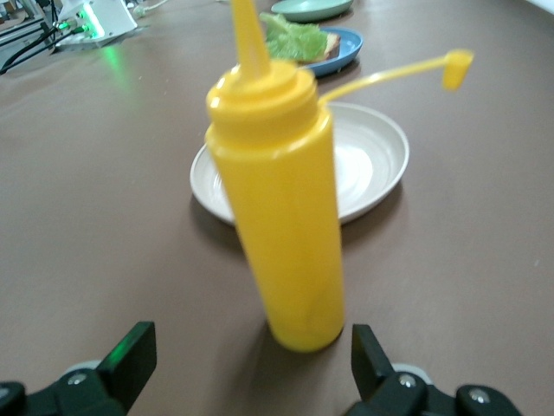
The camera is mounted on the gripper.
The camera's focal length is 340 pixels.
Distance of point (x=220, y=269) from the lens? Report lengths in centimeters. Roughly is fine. About 25 centimeters.
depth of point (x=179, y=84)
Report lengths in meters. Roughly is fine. About 0.57 meters.
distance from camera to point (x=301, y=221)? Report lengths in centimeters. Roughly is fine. About 13 centimeters.
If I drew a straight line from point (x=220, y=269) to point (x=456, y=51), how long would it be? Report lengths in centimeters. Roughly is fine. About 49 centimeters.
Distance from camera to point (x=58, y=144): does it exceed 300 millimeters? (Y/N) Y.
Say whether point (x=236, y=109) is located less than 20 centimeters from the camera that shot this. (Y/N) Y.
